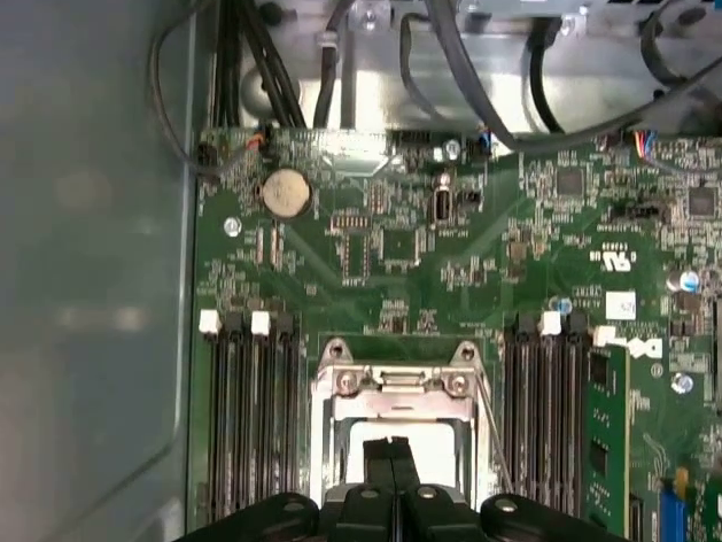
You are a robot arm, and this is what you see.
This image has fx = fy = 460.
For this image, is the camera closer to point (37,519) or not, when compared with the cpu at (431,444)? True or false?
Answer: True.
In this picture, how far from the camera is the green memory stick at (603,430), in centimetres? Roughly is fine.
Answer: ~17 cm.
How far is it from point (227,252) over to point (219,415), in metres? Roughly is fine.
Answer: ~0.07 m.
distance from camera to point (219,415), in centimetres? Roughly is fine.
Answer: ~19 cm.
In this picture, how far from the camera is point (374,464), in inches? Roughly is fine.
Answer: ~5 in.
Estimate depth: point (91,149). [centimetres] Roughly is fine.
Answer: ~13 cm.
